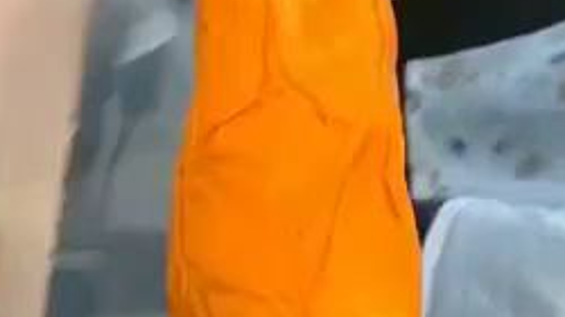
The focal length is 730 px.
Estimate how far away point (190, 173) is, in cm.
9.0
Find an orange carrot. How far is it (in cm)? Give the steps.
Position in the image: (294, 195)
Edges: (171, 189), (403, 163)
Span in pixels = √((403 − 171)² + (189 − 163)²) = 233 px
Real span ≈ 2.8 cm
Depth = focal length × real span ÷ span in pixels = 730 × 2.8 ÷ 233 = 8.8 cm
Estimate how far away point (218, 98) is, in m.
0.09
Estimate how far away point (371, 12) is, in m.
0.10
